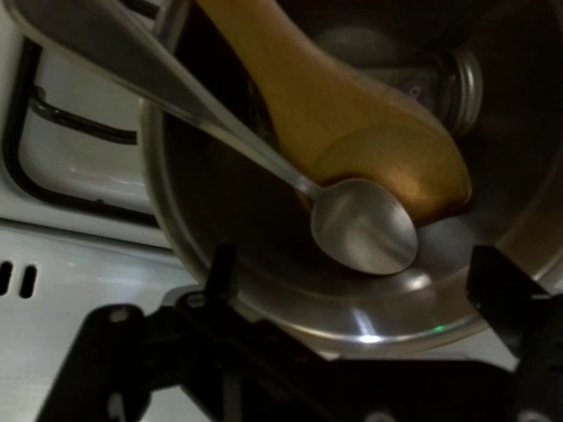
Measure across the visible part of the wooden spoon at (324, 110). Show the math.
Physical size ≈ 4.1 cm
Opposite edges: (289, 160), (354, 69)
Apparent size = √((354 - 289)² + (160 - 69)²) = 112 px
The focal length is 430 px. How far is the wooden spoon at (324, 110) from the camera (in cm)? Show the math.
Depth = focal length · physical size / apparent size = 430 · 4.1 / 112 = 15.7 cm
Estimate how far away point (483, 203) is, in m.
0.194
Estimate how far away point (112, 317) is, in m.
0.105
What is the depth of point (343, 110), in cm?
15.4
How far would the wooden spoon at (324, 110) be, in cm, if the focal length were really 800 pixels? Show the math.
Depth = focal length · physical size / apparent size = 800 · 4.1 / 112 = 29.3 cm
